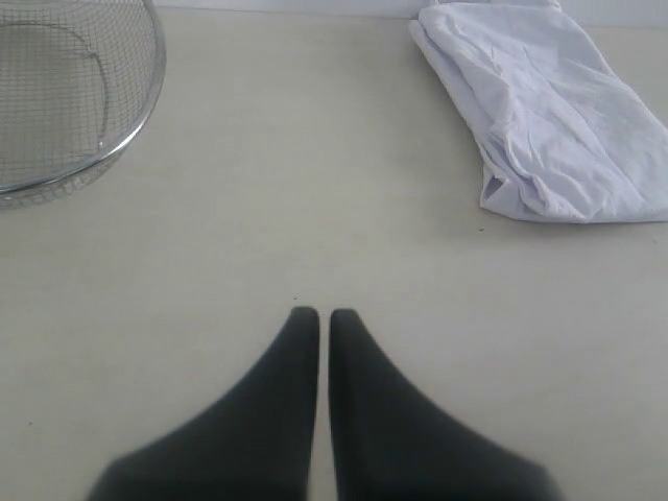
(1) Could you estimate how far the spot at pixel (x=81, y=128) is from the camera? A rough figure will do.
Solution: Looks like 16 in.
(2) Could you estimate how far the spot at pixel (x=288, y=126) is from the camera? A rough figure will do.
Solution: Looks like 18 in.
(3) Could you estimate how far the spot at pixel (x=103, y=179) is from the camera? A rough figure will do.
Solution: Looks like 15 in.
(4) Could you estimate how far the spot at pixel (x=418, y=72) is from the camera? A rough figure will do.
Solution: Looks like 22 in.
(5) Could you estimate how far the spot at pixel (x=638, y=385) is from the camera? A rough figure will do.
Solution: Looks like 14 in.
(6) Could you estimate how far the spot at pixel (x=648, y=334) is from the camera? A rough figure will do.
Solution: Looks like 15 in.
